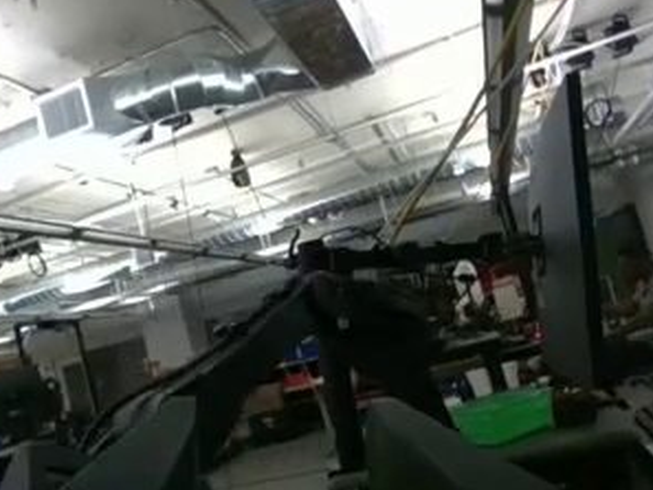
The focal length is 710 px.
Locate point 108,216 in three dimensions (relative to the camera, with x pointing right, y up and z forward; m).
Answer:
(-1.698, 0.227, 5.390)

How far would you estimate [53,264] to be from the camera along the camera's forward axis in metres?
5.28

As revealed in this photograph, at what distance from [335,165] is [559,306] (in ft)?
15.27

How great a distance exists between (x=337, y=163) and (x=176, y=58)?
2008 mm

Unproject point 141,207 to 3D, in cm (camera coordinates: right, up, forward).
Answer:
(-142.5, 28.9, 535.8)

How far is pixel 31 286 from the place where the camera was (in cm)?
521.1

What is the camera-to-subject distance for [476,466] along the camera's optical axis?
0.08 metres

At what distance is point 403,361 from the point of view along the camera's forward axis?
24.49 inches

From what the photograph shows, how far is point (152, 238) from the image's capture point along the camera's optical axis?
5.39 m

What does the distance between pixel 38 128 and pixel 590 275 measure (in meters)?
3.77

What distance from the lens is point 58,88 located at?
13.055 feet

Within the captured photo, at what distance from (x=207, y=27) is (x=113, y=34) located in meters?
0.52

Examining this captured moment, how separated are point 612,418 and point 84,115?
343.2 cm

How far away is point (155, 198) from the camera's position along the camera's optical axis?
5.42 metres

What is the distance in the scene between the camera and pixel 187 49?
4036 millimetres

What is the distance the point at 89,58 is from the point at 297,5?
1.24 metres

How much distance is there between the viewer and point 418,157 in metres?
5.95

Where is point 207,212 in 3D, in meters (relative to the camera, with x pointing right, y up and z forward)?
(-0.934, 0.254, 5.484)
